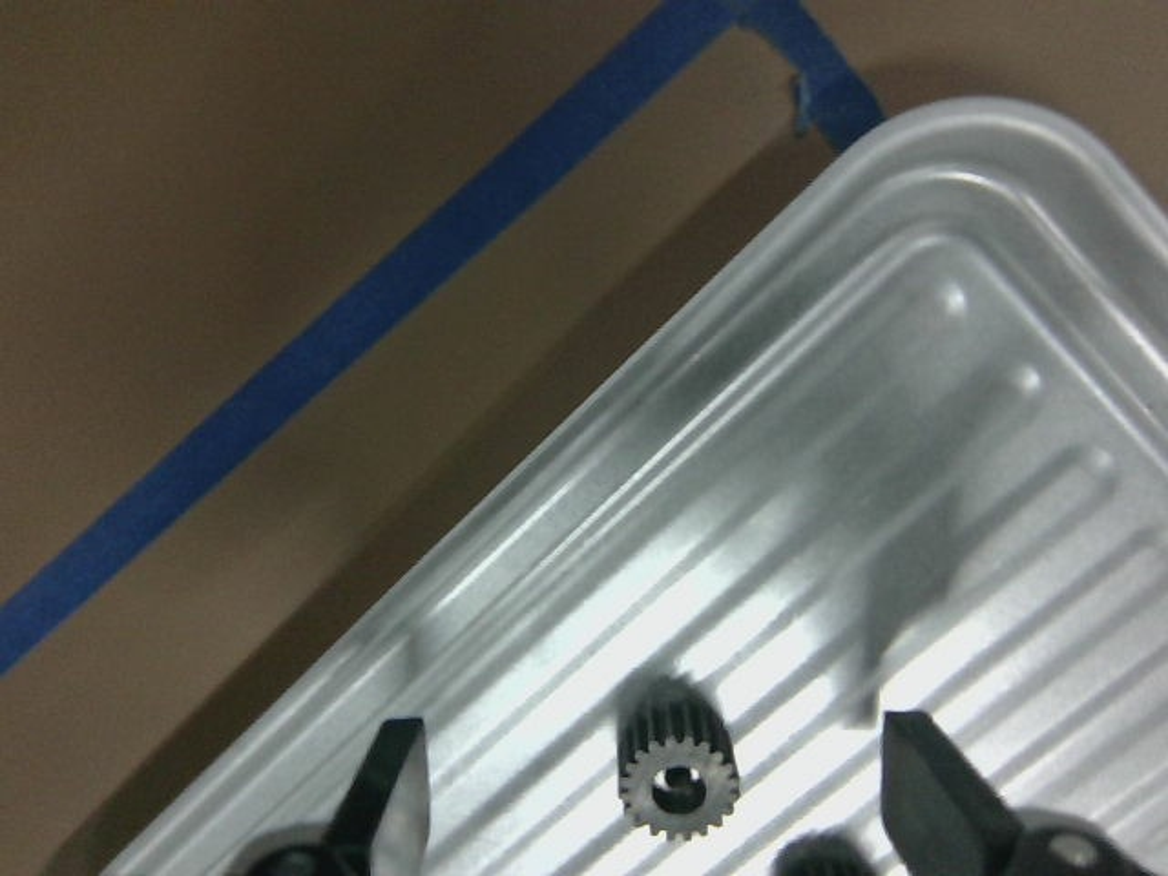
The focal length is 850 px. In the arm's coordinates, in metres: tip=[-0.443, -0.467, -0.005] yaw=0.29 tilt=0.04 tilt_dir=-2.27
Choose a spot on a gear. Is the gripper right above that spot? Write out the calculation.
Gear: pixel (679, 774)
Where the gripper would land: (650, 743)
Offset right in the picture ≈ 0.005 m
Offset up in the picture ≈ -0.005 m
Picture right, in the arm's axes = (cos(yaw), sin(yaw)) = (cos(0.29), sin(0.29)) = (0.958, 0.286)
Picture up, in the arm's axes = (-sin(yaw), cos(yaw)) = (-0.286, 0.958)
Move = offset right × picture right + offset up × picture up = 0.005 × (0.958, 0.286) + (-0.005) × (-0.286, 0.958) = (0.006, -0.003) m
New position = tip + move = (-0.443, -0.467) + (0.006, -0.003) = (-0.437, -0.470) m
Length of the move = √(0.006² + (-0.003)²) = 0.007 m
Lined up (within 0.02 m)? 0.007 < 0.02, so yes
